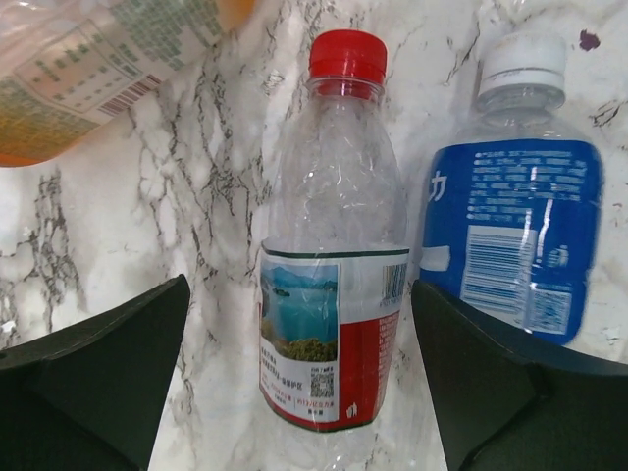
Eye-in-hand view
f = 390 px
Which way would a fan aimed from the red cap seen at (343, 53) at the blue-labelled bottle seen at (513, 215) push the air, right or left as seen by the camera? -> right
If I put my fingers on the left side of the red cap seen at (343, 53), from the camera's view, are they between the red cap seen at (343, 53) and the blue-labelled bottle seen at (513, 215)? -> no
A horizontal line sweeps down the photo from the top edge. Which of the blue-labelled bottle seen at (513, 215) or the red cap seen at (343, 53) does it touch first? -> the red cap
